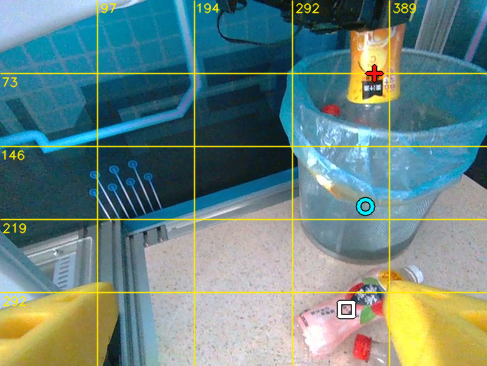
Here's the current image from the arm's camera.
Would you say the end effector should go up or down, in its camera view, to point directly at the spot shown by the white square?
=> down
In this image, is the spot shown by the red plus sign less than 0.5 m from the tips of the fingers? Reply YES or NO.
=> YES.
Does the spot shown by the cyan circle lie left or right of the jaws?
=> right
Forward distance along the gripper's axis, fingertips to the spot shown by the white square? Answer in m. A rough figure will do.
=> 0.22
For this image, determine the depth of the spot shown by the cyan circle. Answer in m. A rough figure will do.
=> 0.39
